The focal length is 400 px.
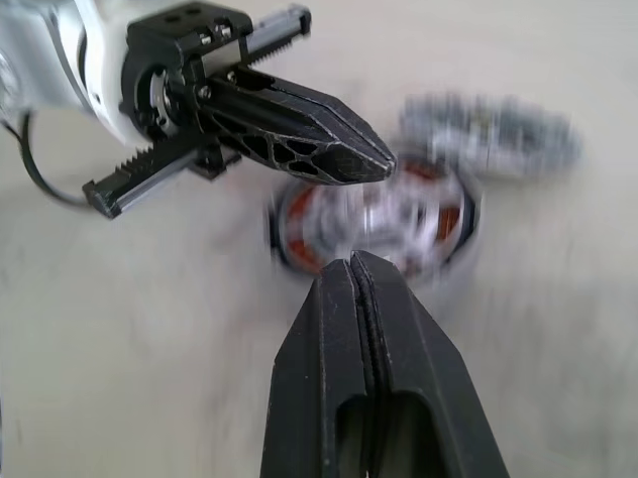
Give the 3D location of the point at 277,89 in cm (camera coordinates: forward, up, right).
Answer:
(14.5, 5.5, -1.5)

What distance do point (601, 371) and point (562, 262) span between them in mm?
49

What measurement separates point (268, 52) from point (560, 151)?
0.16m

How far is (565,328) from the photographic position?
157mm

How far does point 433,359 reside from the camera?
62 mm

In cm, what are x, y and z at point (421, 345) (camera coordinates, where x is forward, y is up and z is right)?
(6.4, -1.7, 1.6)

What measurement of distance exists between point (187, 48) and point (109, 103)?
4.5cm

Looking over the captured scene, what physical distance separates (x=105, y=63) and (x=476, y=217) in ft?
0.55

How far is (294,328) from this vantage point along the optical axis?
71mm

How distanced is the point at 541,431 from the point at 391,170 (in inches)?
4.07

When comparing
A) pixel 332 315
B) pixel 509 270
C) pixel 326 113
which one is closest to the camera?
pixel 332 315

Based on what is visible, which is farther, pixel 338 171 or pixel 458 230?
pixel 458 230

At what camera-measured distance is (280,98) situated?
0.14m

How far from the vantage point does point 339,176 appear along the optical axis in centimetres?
13.9

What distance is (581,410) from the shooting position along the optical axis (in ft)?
0.45

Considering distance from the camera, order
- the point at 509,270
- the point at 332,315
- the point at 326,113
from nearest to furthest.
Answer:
1. the point at 332,315
2. the point at 326,113
3. the point at 509,270

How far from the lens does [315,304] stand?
0.07 metres

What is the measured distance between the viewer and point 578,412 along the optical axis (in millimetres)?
138

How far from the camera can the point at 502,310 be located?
167mm

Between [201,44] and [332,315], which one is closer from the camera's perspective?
[332,315]

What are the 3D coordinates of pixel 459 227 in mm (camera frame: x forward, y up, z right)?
(178, 5, 63)

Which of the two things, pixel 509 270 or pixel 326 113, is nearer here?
pixel 326 113

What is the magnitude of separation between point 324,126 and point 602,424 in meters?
0.14
